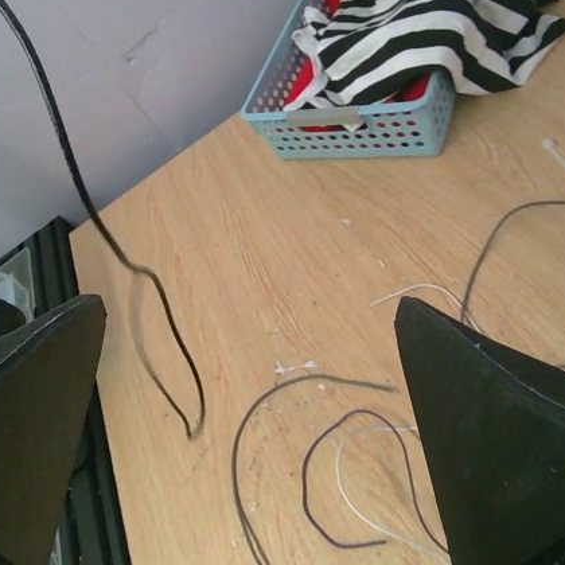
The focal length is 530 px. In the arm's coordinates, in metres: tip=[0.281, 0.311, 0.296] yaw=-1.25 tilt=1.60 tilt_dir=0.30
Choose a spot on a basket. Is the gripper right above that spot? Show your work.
Basket: pixel (410, 128)
Where the gripper would land: (463, 534)
Gap right in the picture ≈ 0.045 m, ignoring height (the point only appears left of the landing spot because of the viewpoint)
Gap up in the picture ≈ 0.331 m
Picture right, in the arm's axes = (cos(yaw), sin(yaw)) = (cos(-1.25), sin(-1.25)) = (0.315, -0.949)
Picture up, in the arm's axes = (-sin(yaw), cos(yaw)) = (0.949, 0.315)
Move = gap right × picture right + gap up × picture up = 0.045 × (0.315, -0.949) + 0.331 × (0.949, 0.315) = (0.328, 0.062) m
Goal = tip + move = (0.281, 0.311) + (0.328, 0.062) = (0.609, 0.373) m
Length of the move = √(0.328² + 0.062²) = 0.334 m
Lined up (within 0.02 m)? 0.334 ≥ 0.02, so no
